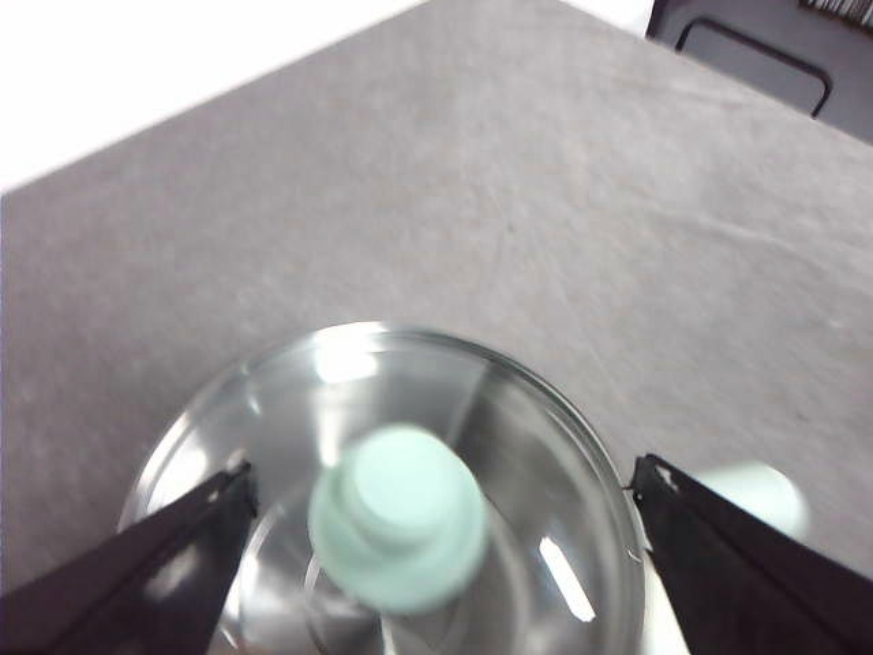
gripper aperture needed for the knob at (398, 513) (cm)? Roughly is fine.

5 cm

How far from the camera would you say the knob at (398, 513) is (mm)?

153 mm

